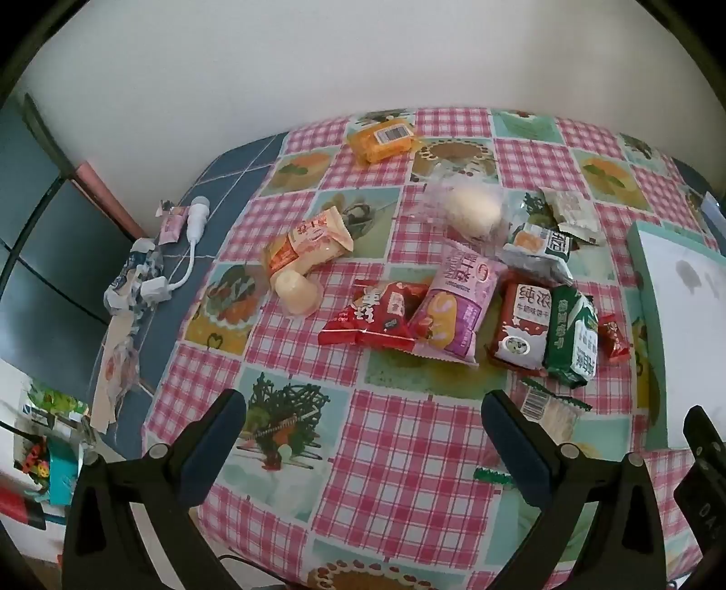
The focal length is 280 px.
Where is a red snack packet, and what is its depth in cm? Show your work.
Pixel: (376, 318)
Edges: (370, 346), (375, 280)
Size in pixels = √((375 - 370)² + (346 - 280)²) = 66 px
Actual size ≈ 4.9 cm
Distance from the camera = focal length · actual size / size in pixels = 280 · 4.9 / 66 = 20.8 cm
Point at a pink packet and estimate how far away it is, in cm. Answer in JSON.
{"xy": [447, 320], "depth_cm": 18.9}
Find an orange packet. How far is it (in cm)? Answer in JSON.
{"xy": [376, 142], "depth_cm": 33.1}
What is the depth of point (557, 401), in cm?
14.9
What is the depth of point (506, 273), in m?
0.202
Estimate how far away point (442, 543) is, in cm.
13.7
